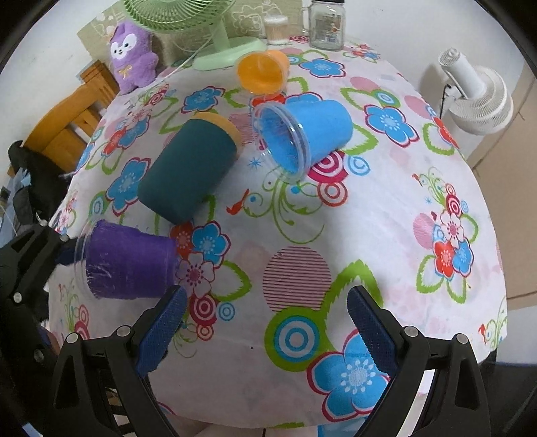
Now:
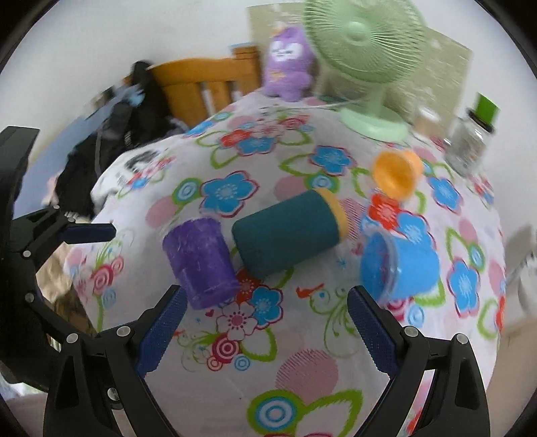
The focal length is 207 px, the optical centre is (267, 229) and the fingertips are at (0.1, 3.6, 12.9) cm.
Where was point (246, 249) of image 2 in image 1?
[158, 206]
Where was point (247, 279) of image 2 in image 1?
[180, 233]
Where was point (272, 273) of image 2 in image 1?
[195, 212]
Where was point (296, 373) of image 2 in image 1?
[281, 284]
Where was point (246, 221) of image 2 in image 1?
[145, 182]
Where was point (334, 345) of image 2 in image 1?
[297, 233]
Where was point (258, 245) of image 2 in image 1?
[164, 196]
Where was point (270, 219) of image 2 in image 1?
[164, 167]
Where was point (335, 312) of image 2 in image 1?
[275, 204]
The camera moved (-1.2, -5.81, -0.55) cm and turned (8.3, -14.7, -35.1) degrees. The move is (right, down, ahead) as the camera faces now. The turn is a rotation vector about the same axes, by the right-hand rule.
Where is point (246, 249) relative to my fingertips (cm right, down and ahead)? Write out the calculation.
In image 1: (158, 206)
Lens distortion: too large to triangulate
Depth by eye ≈ 19.2 cm
Right of the camera = (x − centre x) × depth / focal length = (246 − 267) × 19.2 / 207 = -1.9 cm
Down from the camera = (y − centre y) × depth / focal length = (249 − 229) × 19.2 / 207 = 1.9 cm
From the fingertips = (right, down, depth) − fingertips = (-1.9, 1.9, 19.2) − (0.1, 3.6, 12.9) = (-2.0, -1.7, 6.3) cm
Between the fingers? no
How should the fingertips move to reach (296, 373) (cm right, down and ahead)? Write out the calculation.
In image 1: (281, 284)
Lens distortion: too large to triangulate
Depth by eye ≈ 16.3 cm
Right of the camera ≈ 2.8 cm
Down from the camera ≈ 13.8 cm
From the fingertips = (right, down, depth) − fingertips = (2.8, 13.8, 16.3) − (0.1, 3.6, 12.9) = (2.7, 10.2, 3.4) cm
Between the fingers? no
